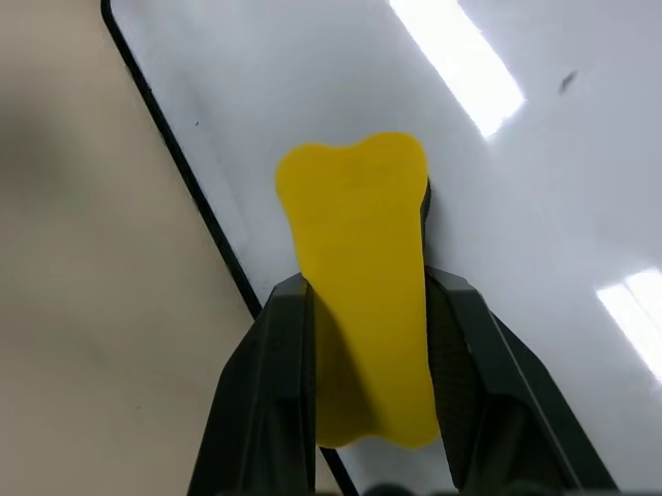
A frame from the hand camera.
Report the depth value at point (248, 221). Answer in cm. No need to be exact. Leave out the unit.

12

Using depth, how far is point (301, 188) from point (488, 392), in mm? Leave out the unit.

56

